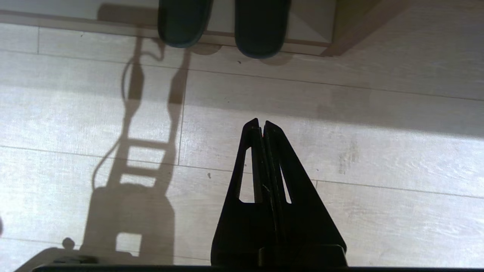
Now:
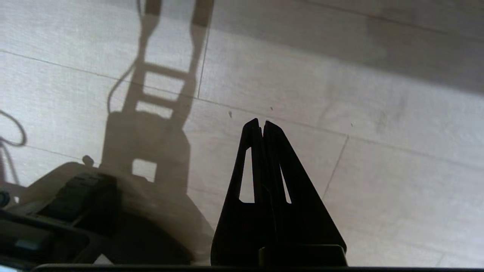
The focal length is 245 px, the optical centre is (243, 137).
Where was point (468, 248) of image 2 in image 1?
out of view
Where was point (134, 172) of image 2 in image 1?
[117, 248]
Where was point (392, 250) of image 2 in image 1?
out of view
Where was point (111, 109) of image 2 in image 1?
[95, 186]
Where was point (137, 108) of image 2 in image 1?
[121, 181]
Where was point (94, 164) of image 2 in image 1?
[75, 247]
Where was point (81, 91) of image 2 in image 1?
[66, 172]
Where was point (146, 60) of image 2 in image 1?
[129, 137]
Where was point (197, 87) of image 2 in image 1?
[177, 155]
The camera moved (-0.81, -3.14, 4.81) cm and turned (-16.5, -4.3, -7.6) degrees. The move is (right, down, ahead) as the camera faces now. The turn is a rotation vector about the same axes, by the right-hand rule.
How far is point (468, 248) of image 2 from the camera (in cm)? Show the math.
Same point in image 1: out of view, so can't triangulate
Depth ≈ 49.2 cm
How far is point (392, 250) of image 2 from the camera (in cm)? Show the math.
Same point in image 1: out of view, so can't triangulate
Depth ≈ 51.4 cm
